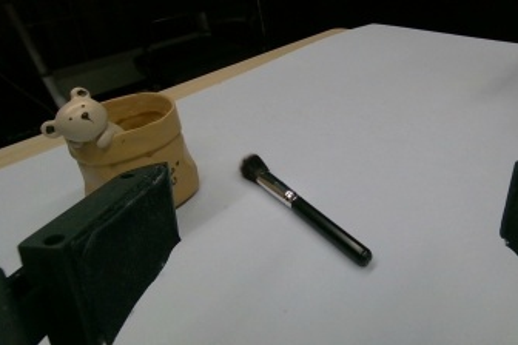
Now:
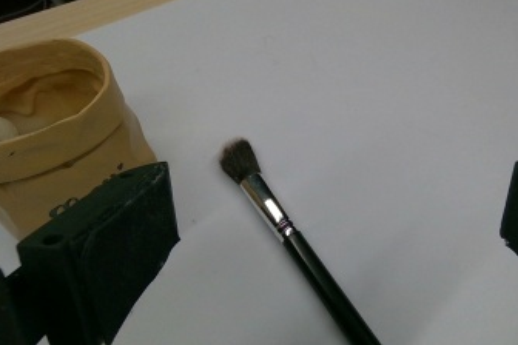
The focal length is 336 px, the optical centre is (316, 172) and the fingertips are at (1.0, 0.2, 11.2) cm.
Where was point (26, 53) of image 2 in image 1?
[121, 102]
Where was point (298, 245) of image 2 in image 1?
[303, 206]
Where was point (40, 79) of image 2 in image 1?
[125, 120]
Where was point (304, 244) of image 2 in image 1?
[307, 204]
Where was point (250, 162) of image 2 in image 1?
[262, 166]
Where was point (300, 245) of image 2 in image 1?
[304, 204]
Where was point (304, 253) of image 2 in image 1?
[307, 208]
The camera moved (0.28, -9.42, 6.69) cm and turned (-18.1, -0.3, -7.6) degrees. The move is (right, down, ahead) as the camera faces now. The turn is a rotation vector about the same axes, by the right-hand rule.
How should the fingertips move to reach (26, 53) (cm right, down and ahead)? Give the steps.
Match in image 1: (121, 102)
Lens distortion: small
With the camera's turn undone = (121, 102) rotated by (18.1, 0.3, 7.6) degrees = (116, -51)
Shift in y = -51 − 53 = -104 px
Pixels from centre = -51 − 172 = -223 px
Depth = (focal length × move down − pixels from centre × move ahead) / shift = (336 × (-9.42) − (-223) × 6.69) / (-104) = (-3165.12 − (-1491.87)) / (-104) = -1673.25 / (-104) = 16.1 cm
Right of the camera = (x − centre x) × depth / focal length = (26 − 316) × 16.1 / 336 = -13.9 cm
Down from the camera = (y − centre y) × depth / focal length = (53 − 172) × 16.1 / 336 = -5.7 cm
From the fingertips = (right, down, depth) − fingertips = (-13.9, -5.7, 16.1) − (1.0, 0.2, 11.2) = (-14.9, -5.9, 4.9) cm
If I closed now, would that point be between the fingertips? no
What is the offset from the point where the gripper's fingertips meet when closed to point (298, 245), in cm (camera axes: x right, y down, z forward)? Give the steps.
Match in image 1: (303, 206)
Lens distortion: small
With the camera's turn undone = (303, 206) rotated by (18.1, 0.3, 7.6) degrees = (307, 97)
Shift in y = 97 − 245 = -148 px
Pixels from centre = 97 − 172 = -75 px
Depth = (focal length × move down − pixels from centre × move ahead) / shift = (336 × (-9.42) − (-75) × 6.69) / (-148) = (-3165.12 − (-501.75)) / (-148) = -2663.37 / (-148) = 18.0 cm
Right of the camera = (x − centre x) × depth / focal length = (298 − 316) × 18.0 / 336 = -1.0 cm
Down from the camera = (y − centre y) × depth / focal length = (245 − 172) × 18.0 / 336 = 3.9 cm
From the fingertips = (right, down, depth) − fingertips = (-1.0, 3.9, 18.0) − (1.0, 0.2, 11.2) = (-2.0, 3.7, 6.8) cm
If I closed now, would that point be between the fingertips? no
